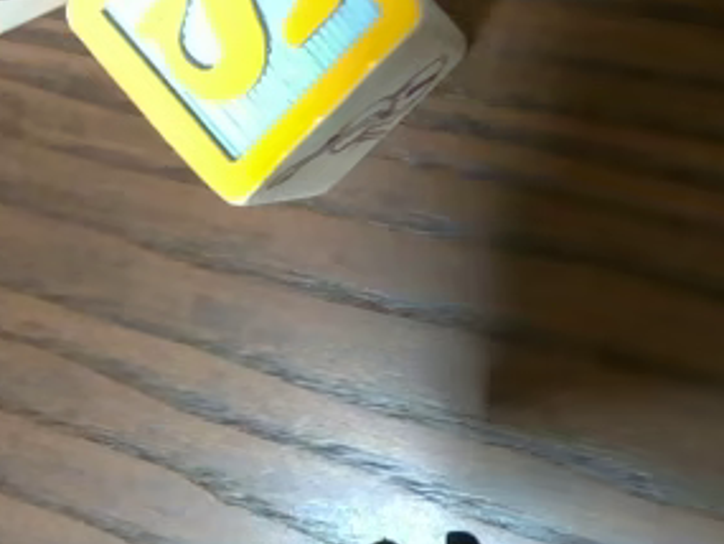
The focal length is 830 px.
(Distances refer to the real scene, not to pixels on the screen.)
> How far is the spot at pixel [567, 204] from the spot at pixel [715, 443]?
About 3.8cm apart.
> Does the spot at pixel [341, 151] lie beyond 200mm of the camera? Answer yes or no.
no
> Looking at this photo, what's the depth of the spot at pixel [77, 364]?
Approximately 13.3cm.
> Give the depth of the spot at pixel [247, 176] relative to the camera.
It's roughly 8.9cm from the lens.
